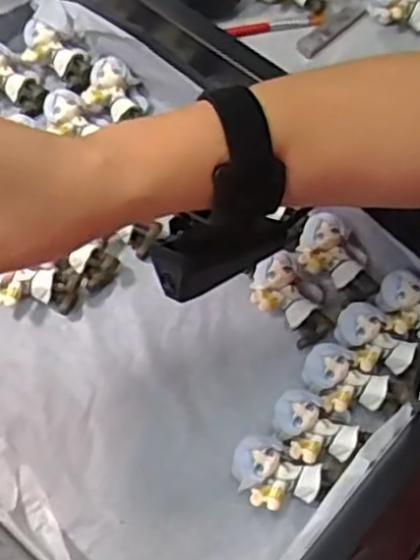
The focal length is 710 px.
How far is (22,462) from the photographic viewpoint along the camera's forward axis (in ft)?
1.368

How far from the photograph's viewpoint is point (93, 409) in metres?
0.431

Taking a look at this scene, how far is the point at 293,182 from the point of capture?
0.342 metres

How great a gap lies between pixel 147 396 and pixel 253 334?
7.5 centimetres

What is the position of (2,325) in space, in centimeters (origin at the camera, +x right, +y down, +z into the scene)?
(-12.9, 2.9, 45.9)

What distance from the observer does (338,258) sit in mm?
438

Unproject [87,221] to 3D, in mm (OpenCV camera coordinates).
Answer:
(-50, -23, 299)

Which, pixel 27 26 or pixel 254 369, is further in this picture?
pixel 27 26

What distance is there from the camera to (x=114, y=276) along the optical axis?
0.472 meters

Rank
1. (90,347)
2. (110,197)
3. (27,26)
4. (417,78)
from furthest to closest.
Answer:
(27,26) → (90,347) → (417,78) → (110,197)

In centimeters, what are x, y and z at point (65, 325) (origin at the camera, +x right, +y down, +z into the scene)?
(-9.0, 2.9, 45.8)

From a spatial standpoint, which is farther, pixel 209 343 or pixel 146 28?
pixel 146 28

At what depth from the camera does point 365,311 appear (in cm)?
41.7

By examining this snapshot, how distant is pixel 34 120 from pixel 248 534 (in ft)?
1.032

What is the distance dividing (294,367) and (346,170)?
0.140 meters

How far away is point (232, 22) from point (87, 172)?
1.000 ft

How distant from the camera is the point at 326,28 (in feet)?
1.755

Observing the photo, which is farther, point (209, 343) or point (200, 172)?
point (209, 343)

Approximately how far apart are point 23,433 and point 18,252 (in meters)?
0.173

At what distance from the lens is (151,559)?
388mm

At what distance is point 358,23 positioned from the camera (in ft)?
1.748

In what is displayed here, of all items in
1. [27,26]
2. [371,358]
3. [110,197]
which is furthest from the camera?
[27,26]

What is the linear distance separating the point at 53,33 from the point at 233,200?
0.266 metres
